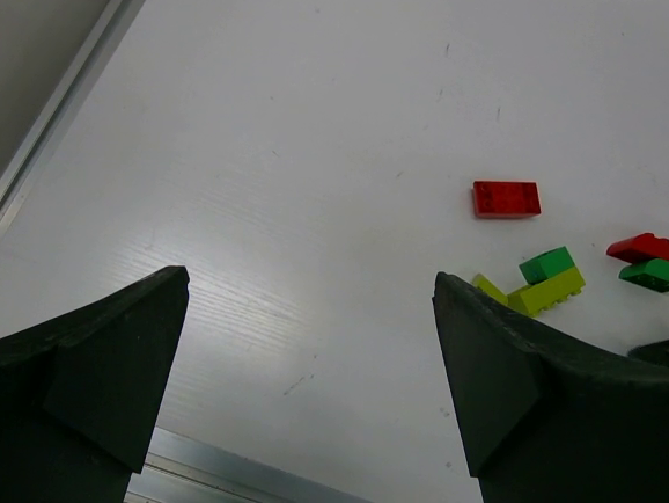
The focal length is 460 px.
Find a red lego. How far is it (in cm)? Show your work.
Pixel: (497, 201)
Endpoints: (507, 182), (507, 217)
Size in the image = 217 - 182 = 35 px
True size ~ 3.3 cm
Distance = focal length * true size / size in the image = 460 * 3.3 / 35 = 43.4 cm
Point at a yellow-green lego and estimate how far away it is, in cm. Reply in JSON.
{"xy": [530, 299], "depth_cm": 38.4}
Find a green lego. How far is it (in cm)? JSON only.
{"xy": [659, 276], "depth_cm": 40.9}
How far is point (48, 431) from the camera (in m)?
0.076
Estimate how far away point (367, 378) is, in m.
0.377
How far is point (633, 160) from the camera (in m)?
0.476
